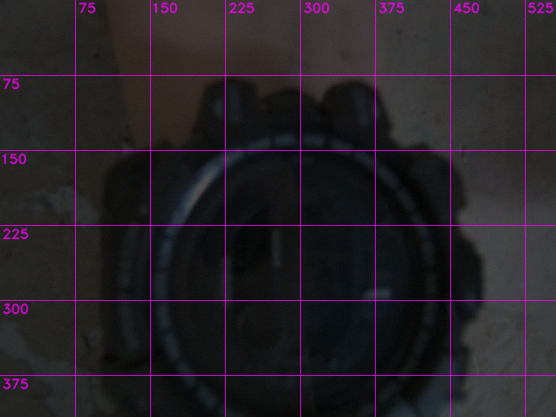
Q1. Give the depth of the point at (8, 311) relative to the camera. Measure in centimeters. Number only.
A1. 7.9

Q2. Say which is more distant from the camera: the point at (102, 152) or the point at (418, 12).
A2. point at (418, 12)

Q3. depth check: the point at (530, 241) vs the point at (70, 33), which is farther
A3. point at (530, 241)

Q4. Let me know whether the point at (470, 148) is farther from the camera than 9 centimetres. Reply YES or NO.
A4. YES

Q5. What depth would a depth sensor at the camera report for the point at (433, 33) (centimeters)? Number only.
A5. 14.7

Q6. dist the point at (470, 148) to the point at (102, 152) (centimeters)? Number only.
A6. 16.2

